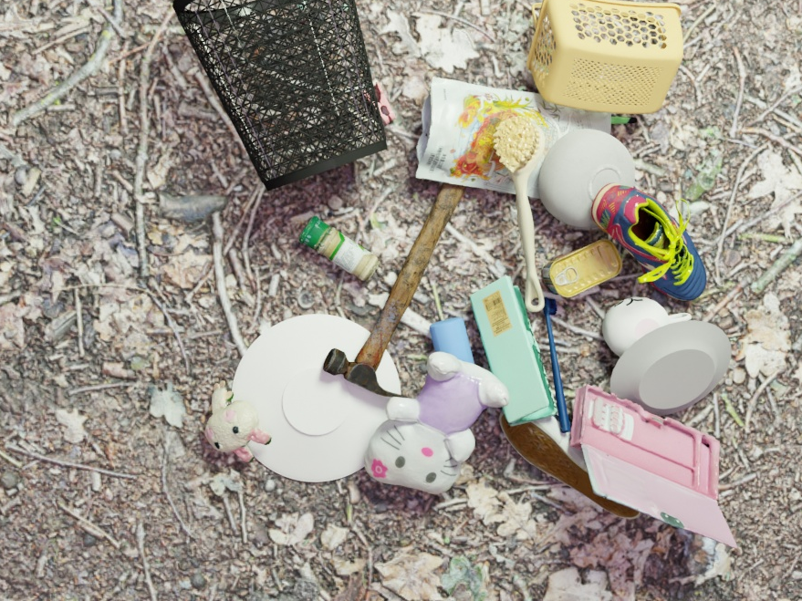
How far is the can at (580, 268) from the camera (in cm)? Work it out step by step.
Opposite edges: (551, 284), (619, 252)
Actual size across the view ≈ 10.2 cm
Size in pixels = √((619 - 551)² + (284 - 252)²) = 75 px
Focal length ≈ 840 px
Distance from the camera = focal length · actual size / size in pixels = 840 · 10.2 / 75 = 114.2 cm
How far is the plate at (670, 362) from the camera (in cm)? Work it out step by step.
Opposite edges: (613, 367), (728, 367)
Actual size across the view ≈ 15.5 cm
Size in pixels = 728 - 613 = 115 px
Distance from the camera = focal length · actual size / size in pixels = 840 · 15.5 / 115 = 113.2 cm
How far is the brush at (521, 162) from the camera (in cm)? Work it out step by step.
Opposite edges: (527, 115), (527, 310)
Actual size across the view ≈ 25.7 cm
Size in pixels = 310 - 115 = 195 px
Distance from the camera = focal length · actual size / size in pixels = 840 · 25.7 / 195 = 110.7 cm
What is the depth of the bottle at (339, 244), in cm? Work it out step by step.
Opposite edges: (304, 226), (373, 272)
Actual size across the view ≈ 11.1 cm
Size in pixels = √((373 - 304)² + (272 - 226)²) = 83 px
Distance from the camera = focal length · actual size / size in pixels = 840 · 11.1 / 83 = 112.3 cm
